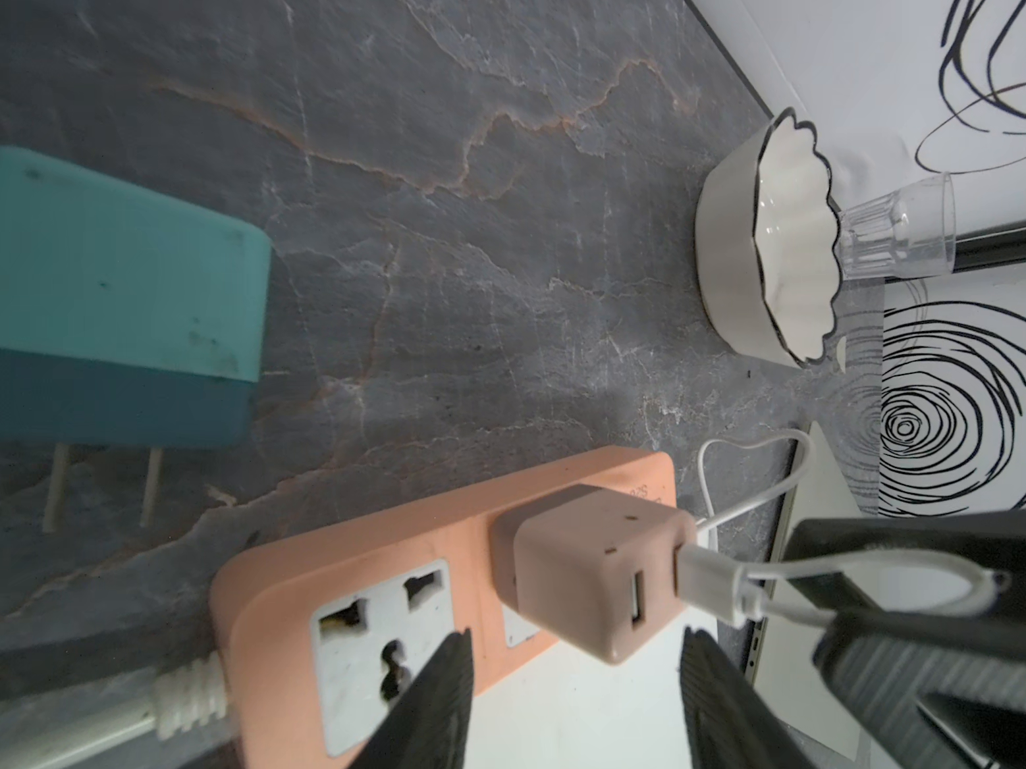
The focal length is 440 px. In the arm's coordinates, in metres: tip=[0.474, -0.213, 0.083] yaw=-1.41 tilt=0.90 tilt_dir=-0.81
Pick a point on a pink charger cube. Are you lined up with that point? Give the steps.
Pink charger cube: at (597, 568)
Going straight down, the gripper lands at: (468, 591)
Gap right in the picture ≈ 0.006 m
Gap up in the picture ≈ 0.015 m
Picture right, in the arm's axes = (cos(yaw), sin(yaw)) = (cos(-1.41), sin(-1.41)) = (0.160, -0.987)
Picture up, in the arm's axes = (-sin(yaw), cos(yaw)) = (0.987, 0.160)
Move = gap right * picture right + gap up * picture up = 0.006 * (0.160, -0.987) + 0.015 * (0.987, 0.160) = (0.016, -0.004) m
New position = tip + move = (0.474, -0.213) + (0.016, -0.004) = (0.490, -0.217) m
Distance to move = sqrt(0.016^2 + (-0.004)^2) = 0.016 m
Lined up (within 0.02 m)? 0.016 < 0.02, so yes
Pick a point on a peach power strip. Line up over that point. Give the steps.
Peach power strip: at (265, 602)
Going straight down, the gripper lands at: (468, 591)
Gap right in the picture ≈ -0.047 m
Gap up in the picture ≈ 0.012 m (measured parallel to the ground, though from here the point appears below the landing spot)
Picture right, in the arm's axes = (cos(yaw), sin(yaw)) = (cos(-1.41), sin(-1.41)) = (0.160, -0.987)
Picture up, in the arm's axes = (-sin(yaw), cos(yaw)) = (0.987, 0.160)
Move = gap right * picture right + gap up * picture up = -0.047 * (0.160, -0.987) + 0.012 * (0.987, 0.160) = (0.004, 0.048) m
New position = tip + move = (0.474, -0.213) + (0.004, 0.048) = (0.478, -0.165) m
Distance to move = sqrt(0.004^2 + 0.048^2) = 0.048 m
Lined up before the move (within 0.02 m)? 0.048 >= 0.02, so no
